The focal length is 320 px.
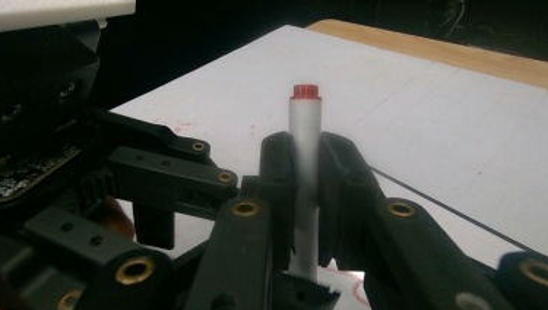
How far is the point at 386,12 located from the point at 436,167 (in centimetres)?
142.4

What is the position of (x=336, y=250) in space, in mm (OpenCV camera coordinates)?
(16, 24, 78)

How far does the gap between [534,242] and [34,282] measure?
260 millimetres

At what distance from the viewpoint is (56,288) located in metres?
0.079

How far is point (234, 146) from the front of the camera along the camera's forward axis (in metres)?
0.328

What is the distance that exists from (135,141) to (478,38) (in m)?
1.860

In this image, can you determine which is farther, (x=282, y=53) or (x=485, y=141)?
(x=282, y=53)

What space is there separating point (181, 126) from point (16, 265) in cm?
30.3

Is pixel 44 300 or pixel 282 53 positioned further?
pixel 282 53

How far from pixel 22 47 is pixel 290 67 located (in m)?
0.366

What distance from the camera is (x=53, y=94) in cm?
10.2

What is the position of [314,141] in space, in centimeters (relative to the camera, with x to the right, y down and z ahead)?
(1.2, -0.4, 9.2)

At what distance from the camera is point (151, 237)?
145mm

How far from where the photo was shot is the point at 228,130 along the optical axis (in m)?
0.350

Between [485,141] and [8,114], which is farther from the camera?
[485,141]

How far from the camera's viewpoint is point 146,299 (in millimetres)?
48

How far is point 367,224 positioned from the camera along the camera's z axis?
0.071 meters

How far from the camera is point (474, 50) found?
426mm

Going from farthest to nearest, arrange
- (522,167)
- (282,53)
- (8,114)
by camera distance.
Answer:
(282,53)
(522,167)
(8,114)

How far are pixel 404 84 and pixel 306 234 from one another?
12.70 inches

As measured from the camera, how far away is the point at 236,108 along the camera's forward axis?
15.04 inches

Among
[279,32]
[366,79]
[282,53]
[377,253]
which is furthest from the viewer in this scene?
[279,32]

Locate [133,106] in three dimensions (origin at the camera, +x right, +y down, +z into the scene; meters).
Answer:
(-0.188, -0.066, 0.427)
